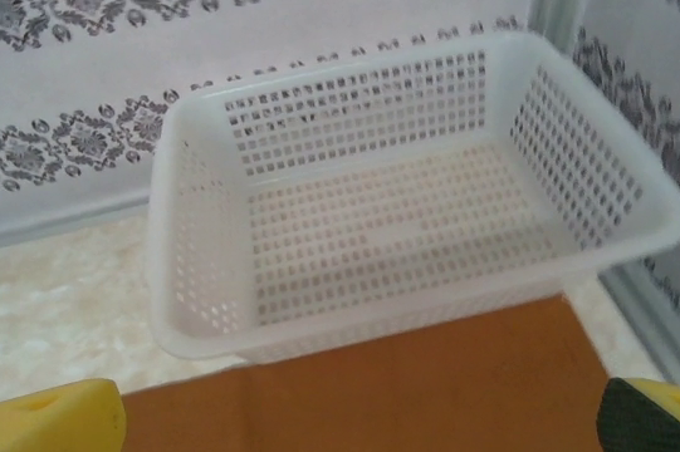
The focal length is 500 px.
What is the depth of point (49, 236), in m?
0.489
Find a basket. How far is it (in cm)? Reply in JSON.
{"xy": [338, 205], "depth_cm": 47.8}
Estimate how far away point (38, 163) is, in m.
0.470
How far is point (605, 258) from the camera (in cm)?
29.7
